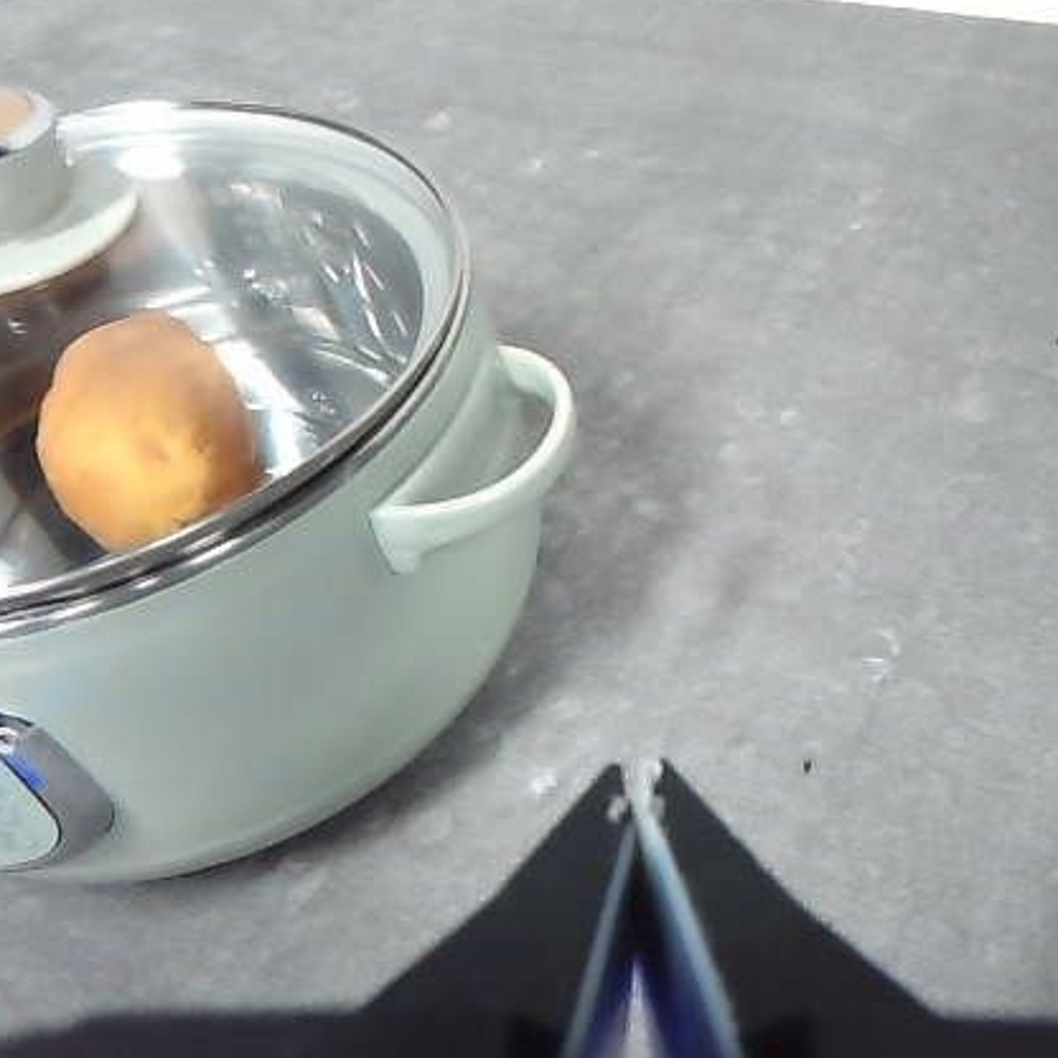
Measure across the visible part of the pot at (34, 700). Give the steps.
Real size ≈ 25.3 cm
Edges: (176, 871), (198, 106)
Apparent size = √((198 - 176)² + (871 - 106)²) = 765 px
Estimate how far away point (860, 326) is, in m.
0.509
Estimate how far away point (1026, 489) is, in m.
0.437
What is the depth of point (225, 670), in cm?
28.9
